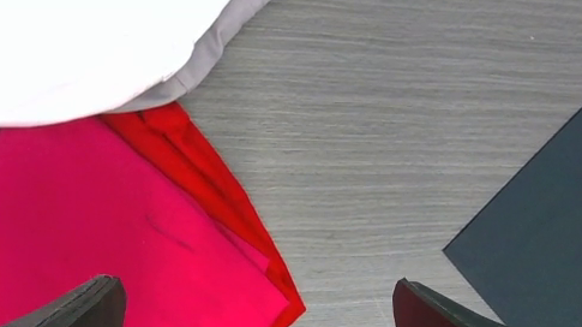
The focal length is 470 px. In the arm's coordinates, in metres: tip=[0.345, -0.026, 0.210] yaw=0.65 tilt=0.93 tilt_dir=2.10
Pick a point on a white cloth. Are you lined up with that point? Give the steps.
White cloth: pixel (23, 31)
Spot straight below the gripper: (222, 271)
Offset right in the picture ≈ -0.124 m
Offset up in the picture ≈ 0.148 m
Picture right, in the arm's axes = (cos(yaw), sin(yaw)) = (cos(0.65), sin(0.65)) = (0.796, 0.605)
Picture up, in the arm's axes = (-sin(yaw), cos(yaw)) = (-0.605, 0.796)
Move = offset right · picture right + offset up · picture up = -0.124 · (0.796, 0.605) + 0.148 · (-0.605, 0.796) = (-0.188, 0.043) m
Goal = tip + move = (0.345, -0.026) + (-0.188, 0.043) = (0.157, 0.017) m
Length of the move = √((-0.188)² + 0.043²) = 0.193 m
Lined up (within 0.02 m)? 0.193 ≥ 0.02, so no
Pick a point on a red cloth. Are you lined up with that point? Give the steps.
Red cloth: pixel (162, 134)
Spot straight below the gripper: (222, 271)
Offset right in the picture ≈ -0.040 m
Offset up in the picture ≈ 0.092 m
Picture right, in the arm's axes = (cos(yaw), sin(yaw)) = (cos(0.65), sin(0.65)) = (0.796, 0.605)
Picture up, in the arm's axes = (-sin(yaw), cos(yaw)) = (-0.605, 0.796)
Move = offset right · picture right + offset up · picture up = -0.040 · (0.796, 0.605) + 0.092 · (-0.605, 0.796) = (-0.087, 0.049) m
Goal = tip + move = (0.345, -0.026) + (-0.087, 0.049) = (0.258, 0.023) m
Length of the move = √((-0.087)² + 0.049²) = 0.100 m
Lined up (within 0.02 m)? 0.100 ≥ 0.02, so no
